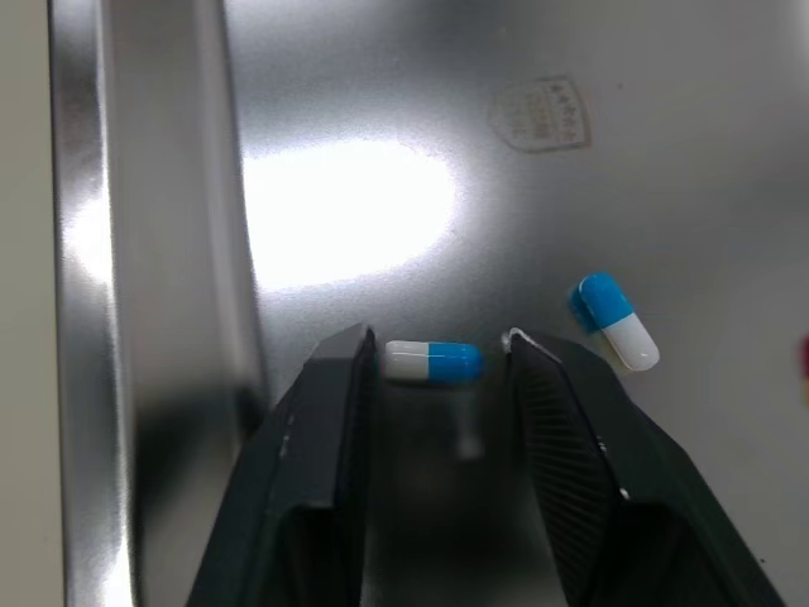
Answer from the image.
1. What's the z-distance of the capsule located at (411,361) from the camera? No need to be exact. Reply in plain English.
The camera sees the capsule located at (411,361) at a depth of 4 in.
